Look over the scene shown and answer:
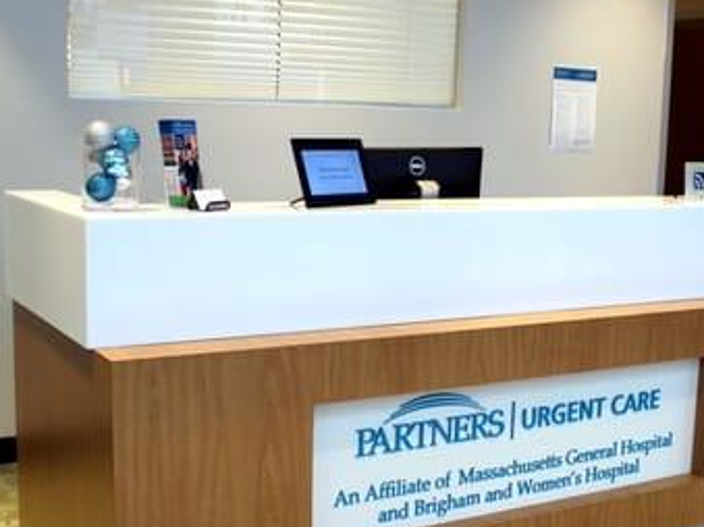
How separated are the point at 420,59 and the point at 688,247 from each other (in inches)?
81.5

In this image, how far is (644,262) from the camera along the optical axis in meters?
3.25

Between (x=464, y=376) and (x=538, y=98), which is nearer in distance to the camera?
(x=464, y=376)

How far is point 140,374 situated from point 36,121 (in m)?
2.08

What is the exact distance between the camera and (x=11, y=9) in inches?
165

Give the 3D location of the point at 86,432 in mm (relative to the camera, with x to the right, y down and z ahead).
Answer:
(-605, 387, 2650)

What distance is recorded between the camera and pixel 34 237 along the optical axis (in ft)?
9.54

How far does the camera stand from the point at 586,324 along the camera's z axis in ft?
9.92

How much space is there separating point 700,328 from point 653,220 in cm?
34

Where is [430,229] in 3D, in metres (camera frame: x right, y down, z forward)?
(0.20, -0.09, 2.85)

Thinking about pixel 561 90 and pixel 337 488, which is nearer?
pixel 337 488

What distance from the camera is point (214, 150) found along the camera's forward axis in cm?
457

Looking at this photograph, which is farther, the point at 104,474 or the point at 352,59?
the point at 352,59

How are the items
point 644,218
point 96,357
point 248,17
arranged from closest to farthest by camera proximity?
1. point 96,357
2. point 644,218
3. point 248,17

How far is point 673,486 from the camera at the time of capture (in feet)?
10.8

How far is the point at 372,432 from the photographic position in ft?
9.25

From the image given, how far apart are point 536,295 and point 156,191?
6.79 feet

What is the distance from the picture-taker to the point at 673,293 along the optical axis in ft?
10.9

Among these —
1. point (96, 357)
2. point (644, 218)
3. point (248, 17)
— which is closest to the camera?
point (96, 357)

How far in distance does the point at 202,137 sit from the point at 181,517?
7.46ft

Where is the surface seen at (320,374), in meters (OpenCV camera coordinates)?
(-0.07, 0.26, 2.66)

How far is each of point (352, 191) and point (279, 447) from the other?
689mm

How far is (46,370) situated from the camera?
2.94 meters
